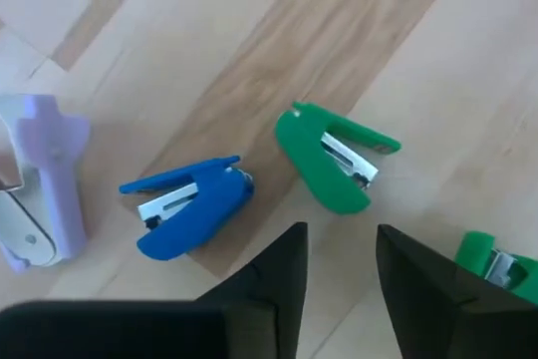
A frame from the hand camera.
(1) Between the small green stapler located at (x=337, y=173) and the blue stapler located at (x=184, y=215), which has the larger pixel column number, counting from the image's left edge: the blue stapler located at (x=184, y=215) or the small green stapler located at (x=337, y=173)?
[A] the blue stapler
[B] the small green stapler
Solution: B
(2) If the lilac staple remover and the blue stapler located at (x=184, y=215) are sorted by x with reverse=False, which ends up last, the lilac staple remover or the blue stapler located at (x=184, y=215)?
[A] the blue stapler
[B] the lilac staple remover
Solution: A
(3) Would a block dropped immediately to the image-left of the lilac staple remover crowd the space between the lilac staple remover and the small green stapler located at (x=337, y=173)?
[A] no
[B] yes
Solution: A
